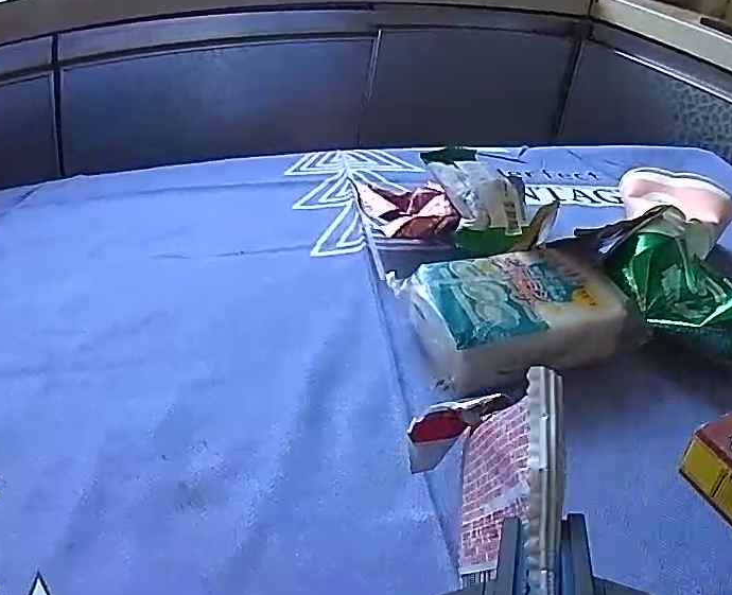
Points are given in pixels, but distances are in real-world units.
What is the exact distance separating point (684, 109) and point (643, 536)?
2.518 feet

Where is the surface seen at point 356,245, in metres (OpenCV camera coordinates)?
(-0.006, -0.031, 0.398)

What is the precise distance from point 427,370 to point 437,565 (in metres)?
0.106

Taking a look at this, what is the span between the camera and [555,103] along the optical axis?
0.991 meters

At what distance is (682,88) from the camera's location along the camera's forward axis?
0.812m

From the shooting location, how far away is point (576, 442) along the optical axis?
0.901 ft

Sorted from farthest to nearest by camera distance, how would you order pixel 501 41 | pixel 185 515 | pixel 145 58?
pixel 501 41, pixel 145 58, pixel 185 515

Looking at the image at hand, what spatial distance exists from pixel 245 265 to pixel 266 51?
1.369ft

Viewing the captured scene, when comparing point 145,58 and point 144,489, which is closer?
point 144,489

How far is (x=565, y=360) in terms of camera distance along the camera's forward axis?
0.981 ft

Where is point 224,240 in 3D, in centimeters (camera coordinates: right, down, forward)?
(-8.9, -3.6, 39.9)

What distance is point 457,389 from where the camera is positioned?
289 millimetres

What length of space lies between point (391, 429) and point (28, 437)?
0.167 meters

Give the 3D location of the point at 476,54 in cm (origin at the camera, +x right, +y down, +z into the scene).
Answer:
(14.0, -34.5, 86.7)

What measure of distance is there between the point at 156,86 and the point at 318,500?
0.547 meters

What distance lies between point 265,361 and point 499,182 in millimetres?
197

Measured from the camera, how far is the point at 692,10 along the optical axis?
1.142 m

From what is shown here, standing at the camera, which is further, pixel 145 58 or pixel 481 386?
pixel 145 58

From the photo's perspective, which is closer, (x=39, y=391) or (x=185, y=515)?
(x=185, y=515)

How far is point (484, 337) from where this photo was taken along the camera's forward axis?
0.282 m

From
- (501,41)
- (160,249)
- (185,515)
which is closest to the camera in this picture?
(185,515)

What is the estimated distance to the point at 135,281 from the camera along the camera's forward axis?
36.0cm

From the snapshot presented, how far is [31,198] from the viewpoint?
44.7cm
